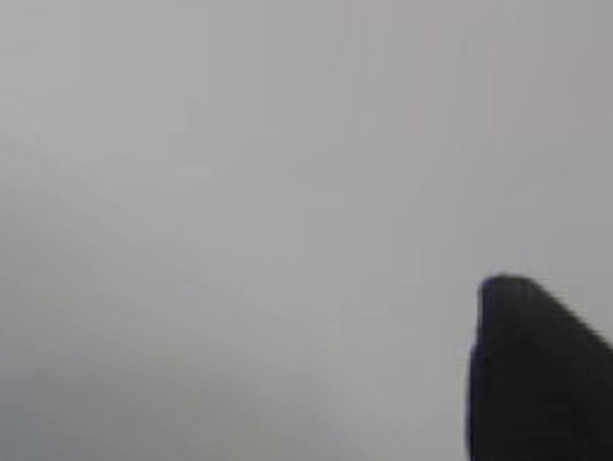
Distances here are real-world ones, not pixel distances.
Judging from the image, how far is the spot at pixel [8, 203] from the spot at pixel [350, 300]? Answer: 9.6 cm
camera to the spot at pixel [51, 340] distance pls Answer: 30.1 cm
depth of the spot at pixel [250, 136] Answer: 31.4 cm
Please report the distance between the lens and the spot at pixel [519, 43]. Answer: 33.7 cm
Looking at this photo, what's the depth of the spot at pixel [255, 293]? Answer: 31.8 cm
What's the distance from my viewpoint to the spot at pixel [350, 300]? Answer: 32.6 cm
